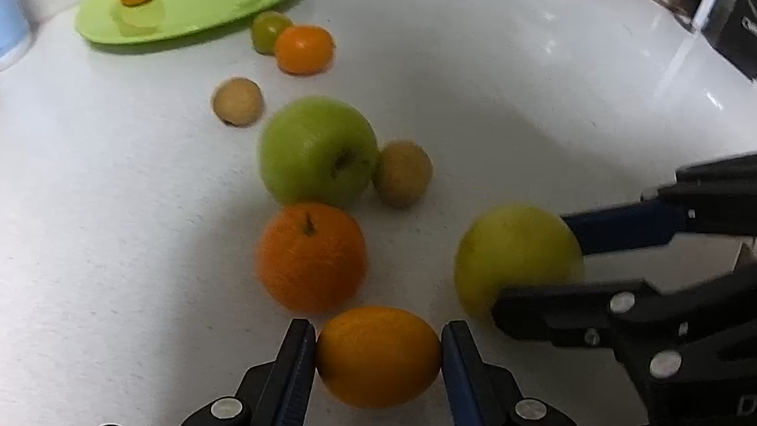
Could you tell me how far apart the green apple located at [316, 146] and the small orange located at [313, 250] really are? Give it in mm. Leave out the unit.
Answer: 42
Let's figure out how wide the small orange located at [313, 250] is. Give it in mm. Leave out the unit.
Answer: 39
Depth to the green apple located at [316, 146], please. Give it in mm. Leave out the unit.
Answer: 153
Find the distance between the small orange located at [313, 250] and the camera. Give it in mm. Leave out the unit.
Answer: 137
